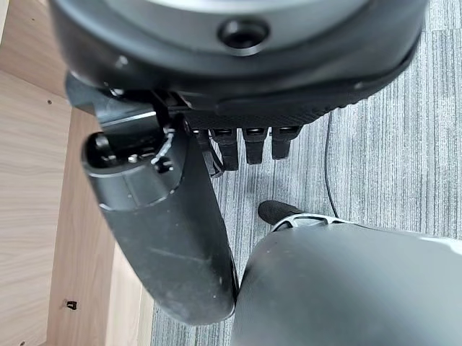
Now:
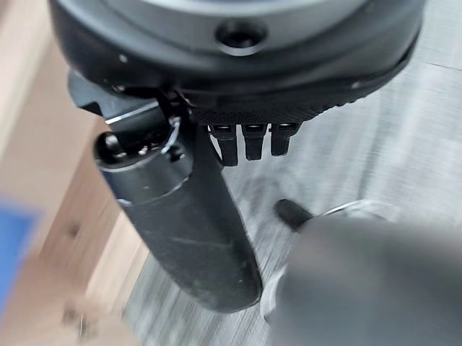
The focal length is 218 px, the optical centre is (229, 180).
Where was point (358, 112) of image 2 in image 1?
hidden
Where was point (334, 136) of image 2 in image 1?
hidden
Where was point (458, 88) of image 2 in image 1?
hidden
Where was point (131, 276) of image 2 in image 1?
[144, 332]
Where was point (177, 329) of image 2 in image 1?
out of view
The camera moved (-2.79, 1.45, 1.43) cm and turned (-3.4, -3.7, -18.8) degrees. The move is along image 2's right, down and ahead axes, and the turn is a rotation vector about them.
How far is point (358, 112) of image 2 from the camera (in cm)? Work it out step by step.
Same point in image 1: hidden, so can't triangulate
Estimated depth: about 53.2 cm
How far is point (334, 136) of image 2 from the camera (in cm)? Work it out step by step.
Same point in image 1: hidden, so can't triangulate
Estimated depth: about 54.3 cm
